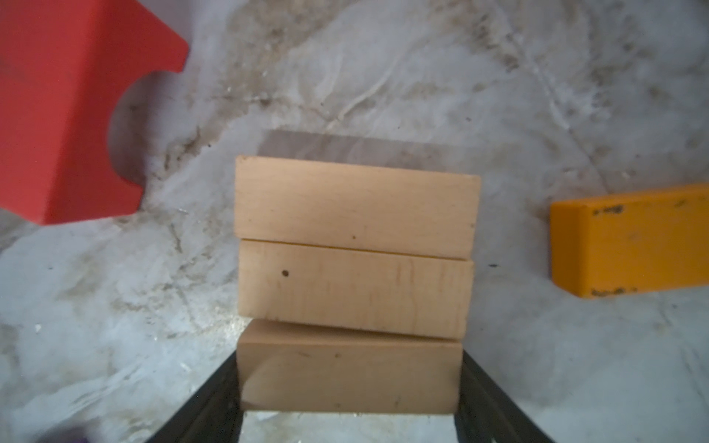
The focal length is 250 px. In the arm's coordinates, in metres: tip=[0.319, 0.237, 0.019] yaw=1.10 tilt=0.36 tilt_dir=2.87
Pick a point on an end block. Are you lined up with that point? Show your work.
End block: at (344, 387)
Going straight down, the gripper lands at: (346, 361)
Offset right in the image ≈ 0.000 m
Offset up in the image ≈ 0.000 m
Image right, in the arm's axes = (cos(yaw), sin(yaw)) = (cos(1.10), sin(1.10)) = (0.454, 0.891)
Image up, in the arm's axes = (-sin(yaw), cos(yaw)) = (-0.891, 0.454)
Move = offset right × image right + offset up × image up = 0.000 × (0.454, 0.891) + 0.000 × (-0.891, 0.454) = (0.000, 0.000) m
Target = tip + move = (0.319, 0.237) + (0.000, 0.000) = (0.319, 0.237) m
Distance to move = √(0.000² + 0.000²) = 0.000 m
Lined up (within 0.02 m)? 0.000 < 0.02, so yes
